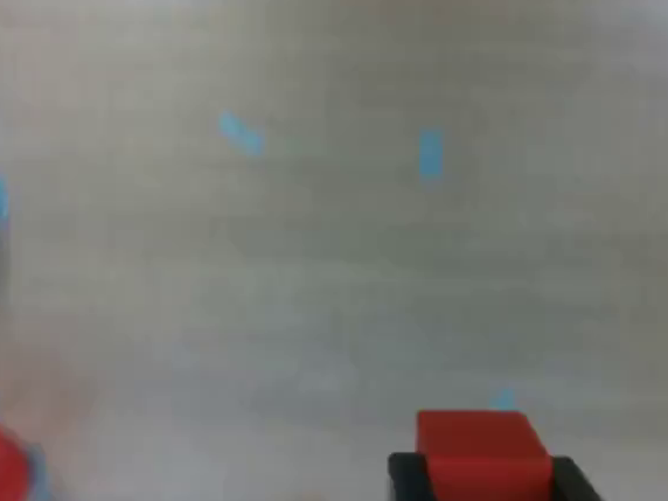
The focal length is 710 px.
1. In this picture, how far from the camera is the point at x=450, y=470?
14.3 centimeters
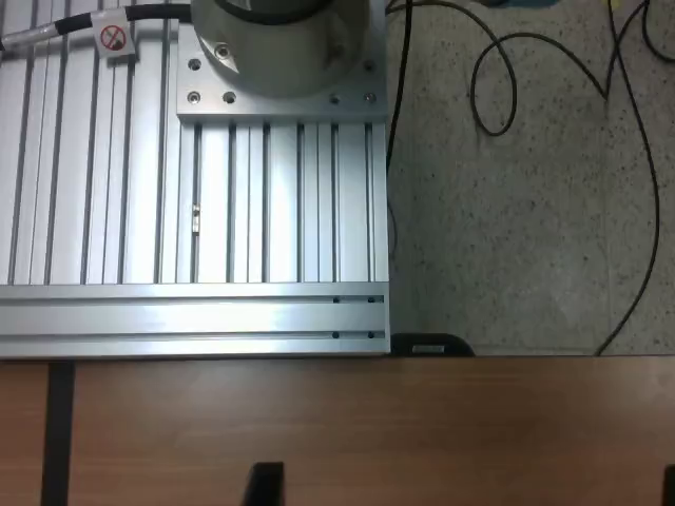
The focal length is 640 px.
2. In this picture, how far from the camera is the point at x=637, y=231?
135.4 centimeters
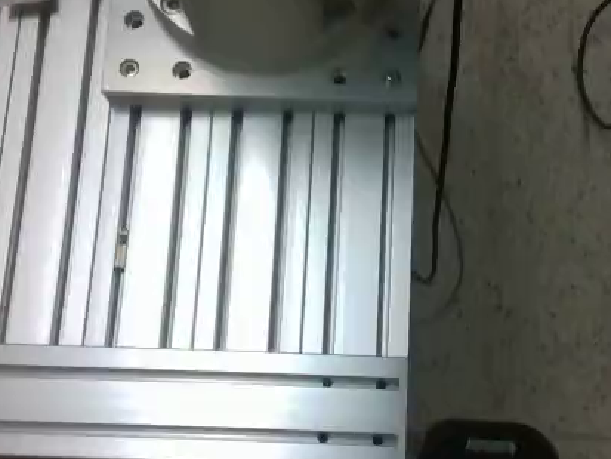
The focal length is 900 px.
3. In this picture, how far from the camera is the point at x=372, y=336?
49.4 centimeters
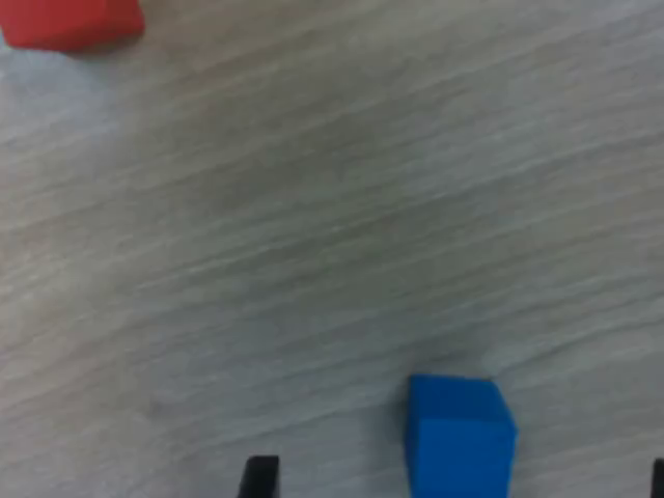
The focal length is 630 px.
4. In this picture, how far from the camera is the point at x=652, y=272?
18.1 centimeters
